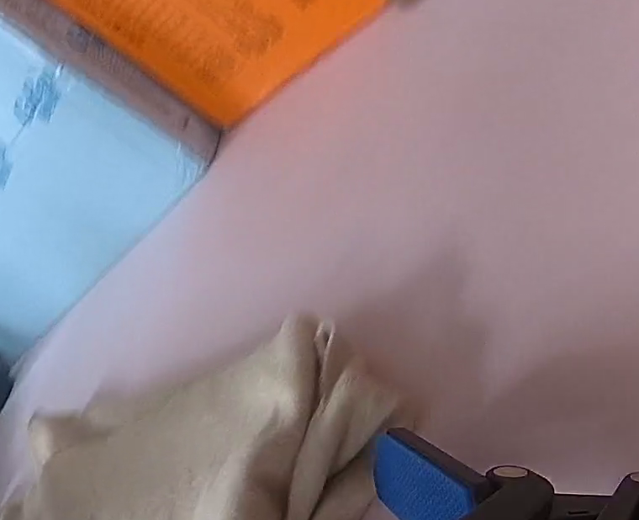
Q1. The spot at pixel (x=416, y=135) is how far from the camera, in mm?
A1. 276 mm.

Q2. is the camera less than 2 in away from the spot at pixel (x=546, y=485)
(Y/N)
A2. N.

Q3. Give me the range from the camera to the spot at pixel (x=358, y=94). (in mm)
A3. Somewhere near 348 mm.

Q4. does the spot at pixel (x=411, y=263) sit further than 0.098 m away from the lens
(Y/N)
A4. Y.

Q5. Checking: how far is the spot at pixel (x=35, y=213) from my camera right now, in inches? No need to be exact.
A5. Its depth is about 20 in.

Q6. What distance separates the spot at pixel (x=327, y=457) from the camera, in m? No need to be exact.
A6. About 0.17 m from the camera.

